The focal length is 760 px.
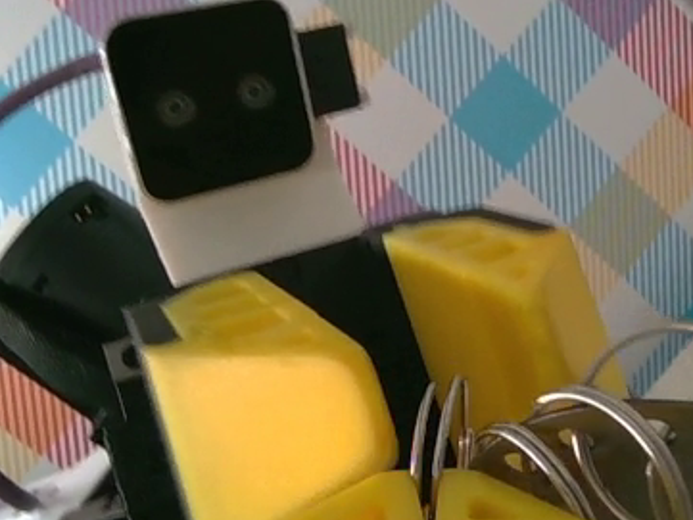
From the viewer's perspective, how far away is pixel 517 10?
0.766 metres

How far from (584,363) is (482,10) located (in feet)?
2.339

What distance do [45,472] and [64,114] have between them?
35.4 centimetres

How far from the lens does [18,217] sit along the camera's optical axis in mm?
752

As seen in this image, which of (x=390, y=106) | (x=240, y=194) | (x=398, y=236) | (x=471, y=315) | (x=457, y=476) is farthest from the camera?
(x=390, y=106)

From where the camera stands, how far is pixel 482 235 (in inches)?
5.84

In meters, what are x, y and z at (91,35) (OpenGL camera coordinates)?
(-0.243, 0.216, -0.737)

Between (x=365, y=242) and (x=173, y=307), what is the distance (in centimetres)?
5.4

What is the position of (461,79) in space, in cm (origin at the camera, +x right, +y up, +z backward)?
(12.0, 18.7, -76.9)

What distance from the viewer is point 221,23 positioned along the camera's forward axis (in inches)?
6.76

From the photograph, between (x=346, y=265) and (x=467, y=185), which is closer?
(x=346, y=265)

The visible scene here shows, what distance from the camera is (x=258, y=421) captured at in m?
0.103

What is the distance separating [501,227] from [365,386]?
0.066 meters

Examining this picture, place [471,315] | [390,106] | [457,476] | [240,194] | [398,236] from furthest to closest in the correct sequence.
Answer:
1. [390,106]
2. [240,194]
3. [398,236]
4. [471,315]
5. [457,476]

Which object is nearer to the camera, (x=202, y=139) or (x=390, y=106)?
(x=202, y=139)

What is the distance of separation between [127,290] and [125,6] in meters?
0.571

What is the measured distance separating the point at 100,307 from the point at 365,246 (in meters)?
0.104

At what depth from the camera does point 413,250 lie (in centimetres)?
15.1

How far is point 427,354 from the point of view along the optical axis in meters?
0.160

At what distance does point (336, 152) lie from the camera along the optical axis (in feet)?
2.521

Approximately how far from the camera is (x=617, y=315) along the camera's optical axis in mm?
817

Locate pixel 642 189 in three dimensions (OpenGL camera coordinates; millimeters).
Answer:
(325, 78, -802)

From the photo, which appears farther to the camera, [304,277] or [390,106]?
[390,106]
